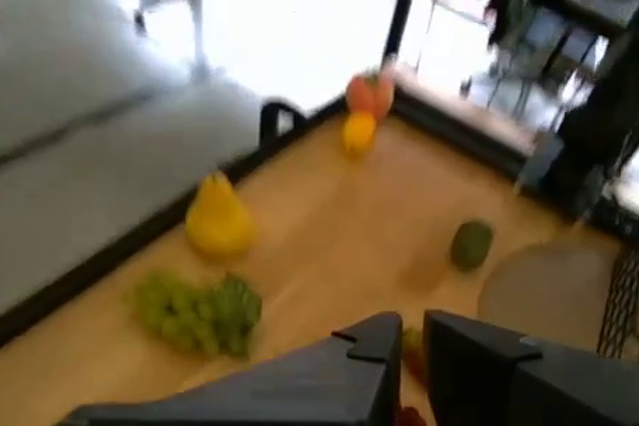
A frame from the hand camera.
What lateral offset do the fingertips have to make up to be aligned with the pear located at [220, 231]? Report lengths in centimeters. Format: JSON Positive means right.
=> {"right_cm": -16.6}
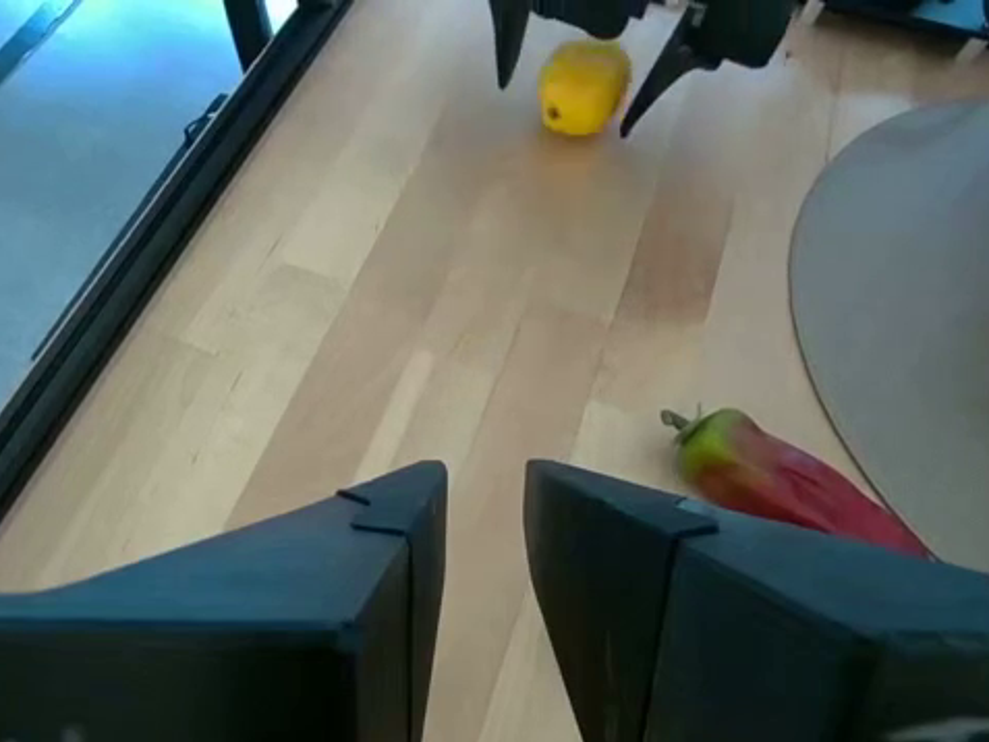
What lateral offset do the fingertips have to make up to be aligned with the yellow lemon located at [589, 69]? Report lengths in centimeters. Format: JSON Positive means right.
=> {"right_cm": 8.6}
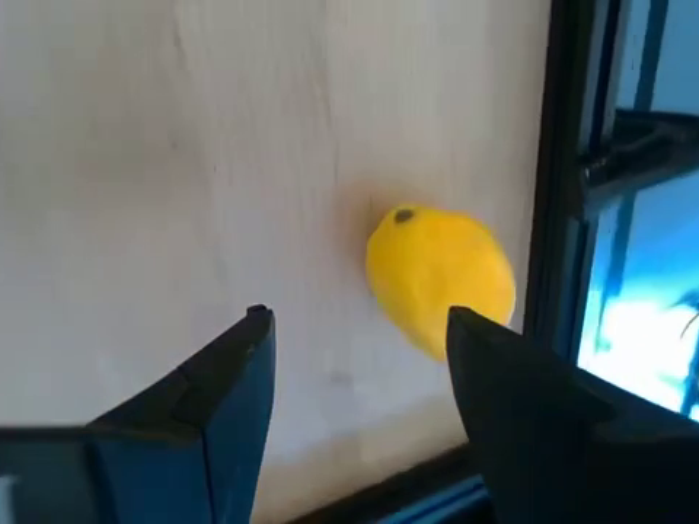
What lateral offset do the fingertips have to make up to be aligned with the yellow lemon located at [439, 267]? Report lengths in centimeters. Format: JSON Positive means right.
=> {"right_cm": 3.6}
